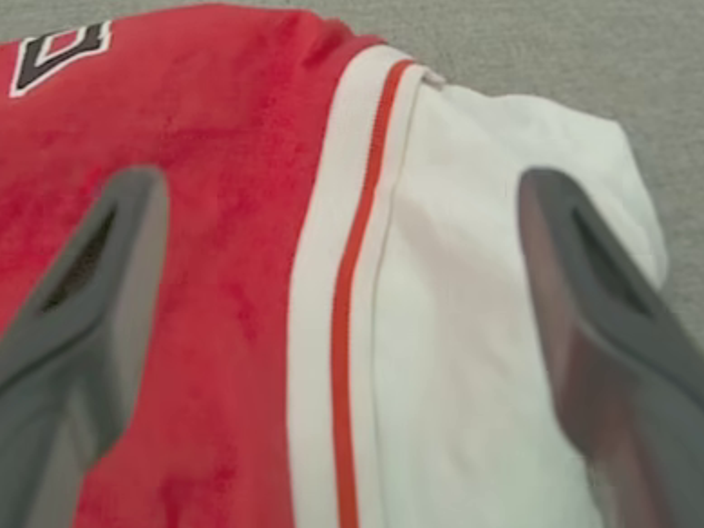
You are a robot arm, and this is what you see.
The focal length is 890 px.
Distance of the spot at (x=543, y=31) from the lens?

10.8 inches.

So which is further, the spot at (x=346, y=272) or the spot at (x=53, y=387)?

The spot at (x=346, y=272).

Tell me the distance from the camera to the spot at (x=353, y=257).

7.3 inches.

